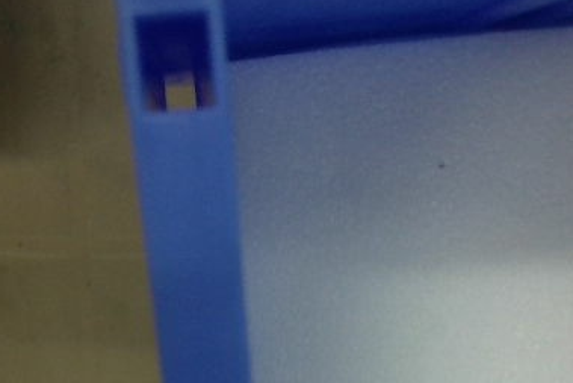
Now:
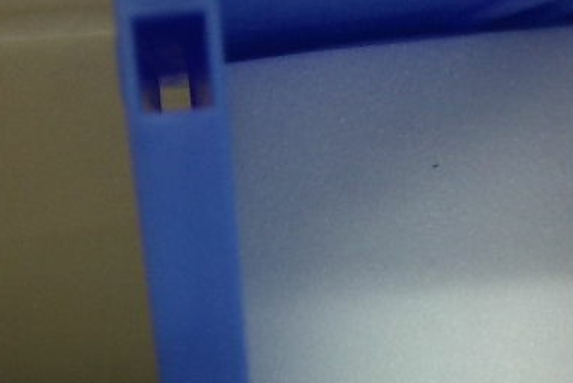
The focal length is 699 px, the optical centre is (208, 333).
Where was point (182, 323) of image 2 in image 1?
moved
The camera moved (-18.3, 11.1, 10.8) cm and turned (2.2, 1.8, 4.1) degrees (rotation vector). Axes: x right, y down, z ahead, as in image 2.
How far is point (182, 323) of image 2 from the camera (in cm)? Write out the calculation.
In image 1: it moved, so can't triangulate
Depth ≈ 8.3 cm
